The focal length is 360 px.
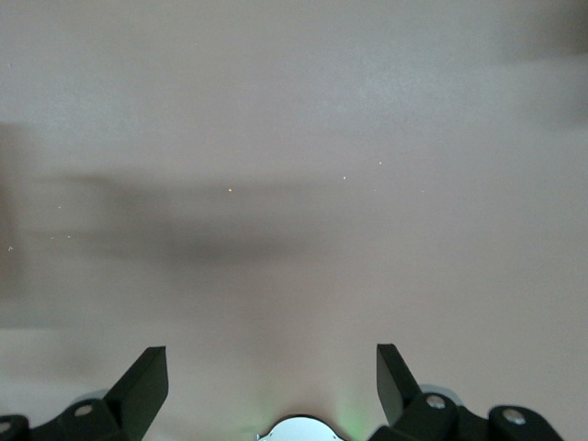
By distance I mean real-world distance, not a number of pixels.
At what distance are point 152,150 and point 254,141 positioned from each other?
17.4 centimetres

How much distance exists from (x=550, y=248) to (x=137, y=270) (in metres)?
0.706

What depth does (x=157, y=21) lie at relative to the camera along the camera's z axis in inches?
21.11

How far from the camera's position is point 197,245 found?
622 mm

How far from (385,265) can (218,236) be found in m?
0.290

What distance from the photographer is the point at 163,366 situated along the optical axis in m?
0.148

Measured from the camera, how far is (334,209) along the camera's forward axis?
0.584 metres

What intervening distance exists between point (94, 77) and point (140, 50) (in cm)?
9.0

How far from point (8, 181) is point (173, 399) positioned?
0.509m

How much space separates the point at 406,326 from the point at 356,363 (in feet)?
0.380

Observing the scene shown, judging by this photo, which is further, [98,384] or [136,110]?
[98,384]

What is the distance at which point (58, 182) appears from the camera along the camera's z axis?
61.4cm

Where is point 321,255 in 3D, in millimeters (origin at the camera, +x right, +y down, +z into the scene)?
(42, 58, 607)

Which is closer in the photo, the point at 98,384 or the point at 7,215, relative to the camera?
the point at 7,215

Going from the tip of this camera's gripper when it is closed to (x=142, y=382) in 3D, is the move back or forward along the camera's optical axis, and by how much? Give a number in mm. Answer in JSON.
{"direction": "back", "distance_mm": 38}

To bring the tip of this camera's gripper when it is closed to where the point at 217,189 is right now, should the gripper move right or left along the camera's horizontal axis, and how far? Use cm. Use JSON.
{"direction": "left", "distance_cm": 12.1}

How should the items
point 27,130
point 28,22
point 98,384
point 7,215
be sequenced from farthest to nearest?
1. point 98,384
2. point 7,215
3. point 27,130
4. point 28,22

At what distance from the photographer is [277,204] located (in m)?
0.591

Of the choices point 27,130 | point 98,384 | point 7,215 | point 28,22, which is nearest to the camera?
point 28,22

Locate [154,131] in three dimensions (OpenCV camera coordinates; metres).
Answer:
(-0.231, -0.147, 0.579)

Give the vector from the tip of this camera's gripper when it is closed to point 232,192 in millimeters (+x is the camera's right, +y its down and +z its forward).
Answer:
(-95, -109, 429)

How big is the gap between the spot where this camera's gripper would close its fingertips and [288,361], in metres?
0.540

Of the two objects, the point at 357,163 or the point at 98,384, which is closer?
the point at 357,163

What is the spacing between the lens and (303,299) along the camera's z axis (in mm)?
630

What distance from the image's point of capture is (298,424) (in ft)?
2.237

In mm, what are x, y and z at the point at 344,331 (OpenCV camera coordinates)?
(87, 196, 638)

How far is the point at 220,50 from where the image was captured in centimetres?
53.9
